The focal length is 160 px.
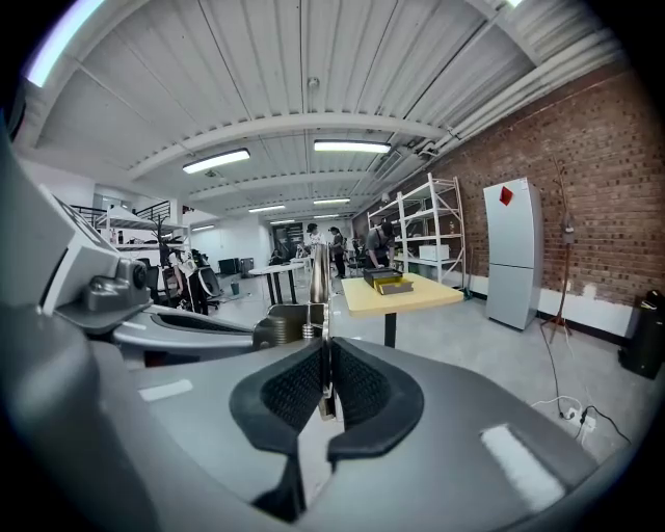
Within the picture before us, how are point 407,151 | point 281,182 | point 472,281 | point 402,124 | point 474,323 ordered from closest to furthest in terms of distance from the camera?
point 474,323, point 402,124, point 472,281, point 407,151, point 281,182

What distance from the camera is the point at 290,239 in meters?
11.016

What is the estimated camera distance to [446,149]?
165.98 inches

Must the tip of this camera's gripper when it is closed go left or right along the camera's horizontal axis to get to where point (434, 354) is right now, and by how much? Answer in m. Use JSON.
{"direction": "right", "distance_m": 2.048}

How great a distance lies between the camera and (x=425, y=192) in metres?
5.513

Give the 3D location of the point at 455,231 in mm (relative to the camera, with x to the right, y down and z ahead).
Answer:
(4682, -1152, 5063)

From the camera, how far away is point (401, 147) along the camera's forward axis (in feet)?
17.666

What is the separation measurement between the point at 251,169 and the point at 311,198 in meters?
4.966

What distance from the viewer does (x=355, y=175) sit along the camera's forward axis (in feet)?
26.452

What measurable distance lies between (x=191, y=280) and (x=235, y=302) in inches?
129.54

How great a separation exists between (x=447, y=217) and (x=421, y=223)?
63.92 inches

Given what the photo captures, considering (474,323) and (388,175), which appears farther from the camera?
(388,175)

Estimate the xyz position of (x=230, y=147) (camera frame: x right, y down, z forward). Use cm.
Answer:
(-378.8, -421.4, 440.9)

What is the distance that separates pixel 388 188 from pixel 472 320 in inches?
358.32

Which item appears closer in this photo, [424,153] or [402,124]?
[402,124]

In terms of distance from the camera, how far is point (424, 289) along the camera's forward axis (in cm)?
177.9

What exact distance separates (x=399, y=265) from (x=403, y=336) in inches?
202.92

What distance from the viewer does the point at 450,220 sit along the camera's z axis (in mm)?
5269

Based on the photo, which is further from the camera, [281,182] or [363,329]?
[281,182]

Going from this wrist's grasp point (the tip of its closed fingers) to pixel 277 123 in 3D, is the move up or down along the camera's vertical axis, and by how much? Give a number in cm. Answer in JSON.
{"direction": "up", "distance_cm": 405.1}

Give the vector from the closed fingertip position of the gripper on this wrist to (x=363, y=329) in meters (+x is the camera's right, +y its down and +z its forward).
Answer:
(0.815, 1.791, 3.875)

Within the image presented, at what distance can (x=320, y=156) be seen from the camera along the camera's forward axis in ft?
20.785

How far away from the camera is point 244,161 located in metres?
5.630

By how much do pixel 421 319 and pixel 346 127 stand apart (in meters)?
6.156

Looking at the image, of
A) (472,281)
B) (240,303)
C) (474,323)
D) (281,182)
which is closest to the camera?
(474,323)

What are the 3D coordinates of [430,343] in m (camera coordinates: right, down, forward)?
(2.160, 1.820, 2.919)

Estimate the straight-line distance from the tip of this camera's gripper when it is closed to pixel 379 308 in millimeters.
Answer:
1437
